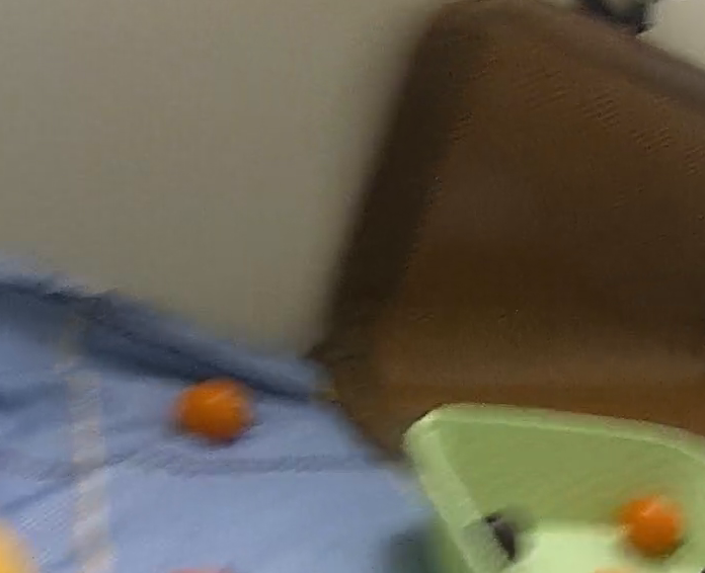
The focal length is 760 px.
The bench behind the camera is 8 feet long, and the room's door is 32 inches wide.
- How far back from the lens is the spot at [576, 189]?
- 18.7 inches
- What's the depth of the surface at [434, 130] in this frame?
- 17.0 inches
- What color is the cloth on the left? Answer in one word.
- Blue
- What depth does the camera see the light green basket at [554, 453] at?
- 13.3 inches
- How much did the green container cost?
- Can't tell from the photo.
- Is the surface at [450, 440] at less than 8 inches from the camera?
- no
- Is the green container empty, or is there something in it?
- It has something in it, including a round orange object.
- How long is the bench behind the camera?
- The bench is 8 feet long.
